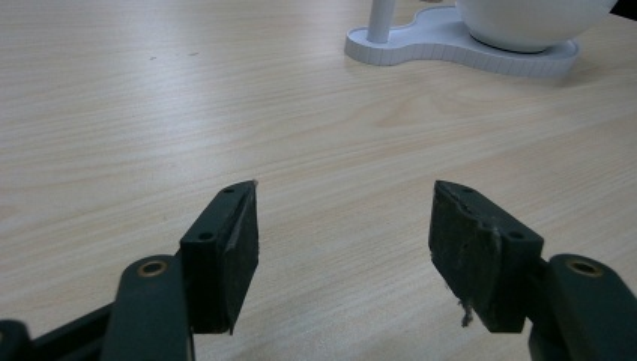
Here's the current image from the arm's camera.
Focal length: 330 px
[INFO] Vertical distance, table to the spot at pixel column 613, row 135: 0.0 cm.
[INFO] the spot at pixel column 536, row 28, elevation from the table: 4.3 cm.
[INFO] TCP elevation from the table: 3.8 cm.
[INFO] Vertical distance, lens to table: 11.9 cm.
